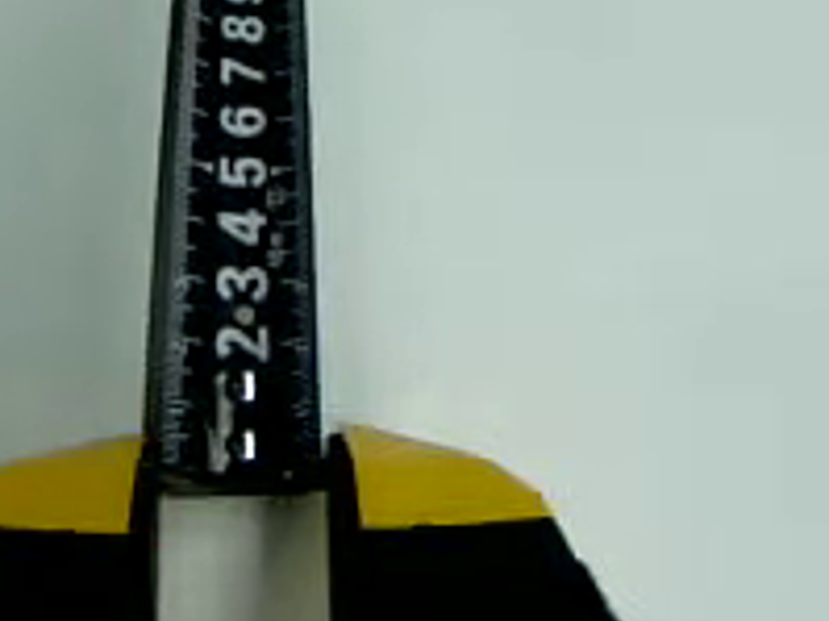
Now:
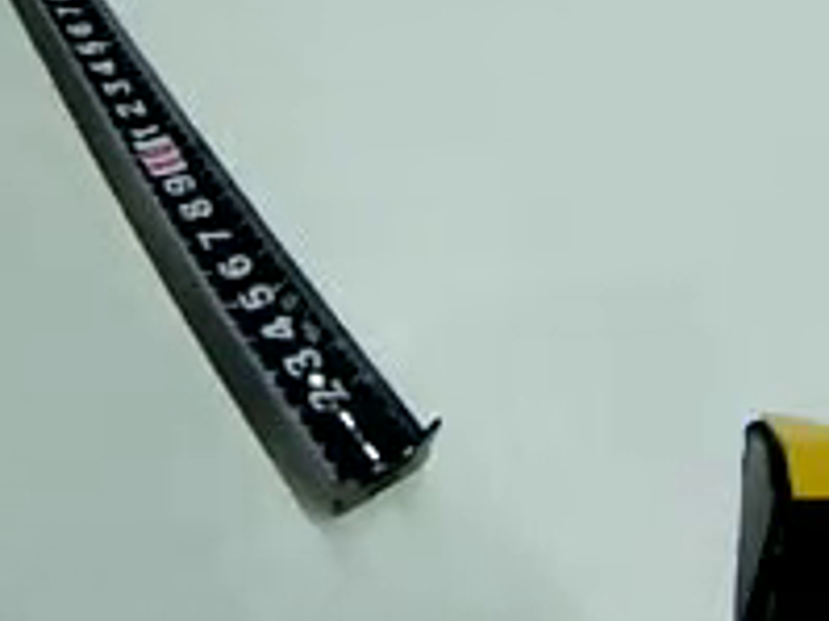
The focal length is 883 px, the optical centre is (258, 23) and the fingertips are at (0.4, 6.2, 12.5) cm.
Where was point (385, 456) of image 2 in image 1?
[260, 460]
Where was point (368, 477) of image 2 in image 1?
[224, 475]
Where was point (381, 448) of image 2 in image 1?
[262, 446]
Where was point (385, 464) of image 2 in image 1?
[254, 470]
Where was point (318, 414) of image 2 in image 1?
[215, 361]
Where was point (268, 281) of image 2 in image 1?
[269, 158]
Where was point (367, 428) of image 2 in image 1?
[263, 412]
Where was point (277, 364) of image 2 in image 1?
[207, 271]
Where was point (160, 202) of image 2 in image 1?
[203, 1]
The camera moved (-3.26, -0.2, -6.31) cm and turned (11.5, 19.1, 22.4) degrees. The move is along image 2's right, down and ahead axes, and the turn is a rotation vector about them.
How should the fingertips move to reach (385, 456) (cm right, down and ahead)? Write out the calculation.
In image 1: (260, 460)
Lens distortion: noticeable, but triangulation still works here
With the camera's turn undone = (260, 460) rotated by (-11.5, -19.1, -22.4) degrees = (180, 740)
Shift in y = 740 - 456 = 284 px
Pixels from centre = 740 - 23 = 717 px
Depth = (focal length · move down - pixels from centre · move ahead) / shift = (883 · (-0.2) - 717 · (-6.31)) / 284 = (-176.6 - (-4524.27)) / 284 = 4347.67 / 284 = 15.3 cm
Right of the camera ≈ 2.4 cm
Down from the camera ≈ 8.3 cm
From the fingertips = (right, down, depth) - fingertips = (2.4, 8.3, 15.3) - (0.4, 6.2, 12.5) = (2.0, 2.1, 2.8) cm
Would closing now pinch that exact spot? no
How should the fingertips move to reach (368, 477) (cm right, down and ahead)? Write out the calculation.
In image 1: (224, 475)
Lens distortion: noticeable, but triangulation still works here
With the camera's turn undone = (224, 475) rotated by (-11.5, -19.1, -22.4) degrees = (148, 785)
Shift in y = 785 - 477 = 308 px
Pixels from centre = 785 - 23 = 762 px
Depth = (focal length · move down - pixels from centre · move ahead) / shift = (883 · (-0.2) - 762 · (-6.31)) / 308 = (-176.6 - (-4808.22)) / 308 = 4631.62 / 308 = 15.0 cm
Right of the camera ≈ 2.1 cm
Down from the camera ≈ 8.5 cm
From the fingertips = (right, down, depth) - fingertips = (2.1, 8.5, 15.0) - (0.4, 6.2, 12.5) = (1.7, 2.3, 2.5) cm
Would closing now pinch that exact spot? no
